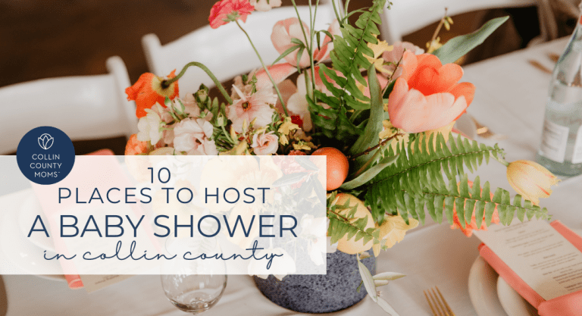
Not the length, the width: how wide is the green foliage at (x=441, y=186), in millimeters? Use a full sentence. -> To fit around the green foliage at (x=441, y=186), the fingers should spread 99 millimeters.
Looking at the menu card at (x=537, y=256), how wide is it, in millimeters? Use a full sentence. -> To grasp the menu card at (x=537, y=256), the gripper must open about 85 millimeters.
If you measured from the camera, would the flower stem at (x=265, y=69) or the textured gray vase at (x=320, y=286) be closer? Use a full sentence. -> In this photo, of the flower stem at (x=265, y=69) and the textured gray vase at (x=320, y=286), the one closer to the camera is the flower stem.
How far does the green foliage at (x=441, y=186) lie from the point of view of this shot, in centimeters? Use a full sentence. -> Relative to the camera, the green foliage at (x=441, y=186) sits at a depth of 64.2 centimeters.
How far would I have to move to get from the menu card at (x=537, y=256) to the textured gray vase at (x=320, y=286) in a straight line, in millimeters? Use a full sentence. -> The vector from the menu card at (x=537, y=256) to the textured gray vase at (x=320, y=286) has a length of 318 millimeters.
